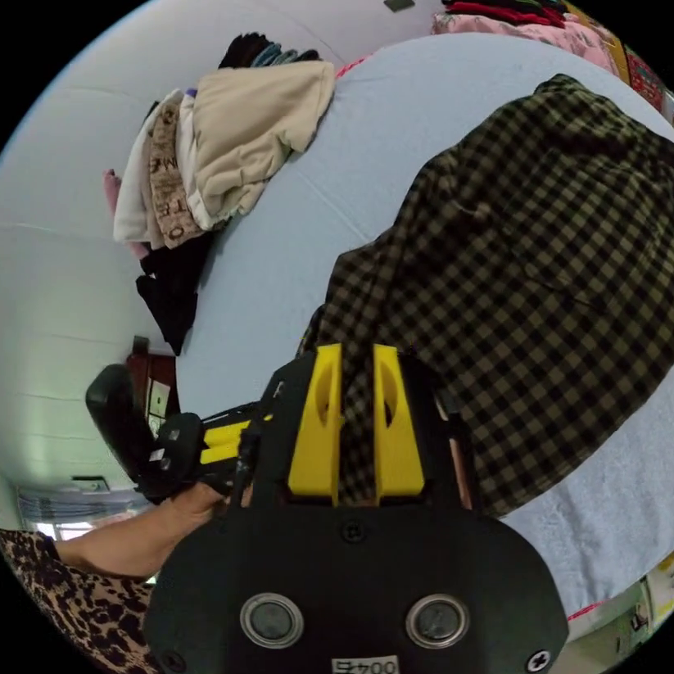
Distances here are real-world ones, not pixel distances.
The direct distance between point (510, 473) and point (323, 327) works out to 248 millimetres.
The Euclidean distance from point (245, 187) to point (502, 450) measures 787 millimetres.
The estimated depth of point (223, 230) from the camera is 758 millimetres.
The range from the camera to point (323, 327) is 278 millimetres.
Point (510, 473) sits 130 millimetres from the camera.
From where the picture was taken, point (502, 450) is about 140 millimetres away.
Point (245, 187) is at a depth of 565 millimetres.
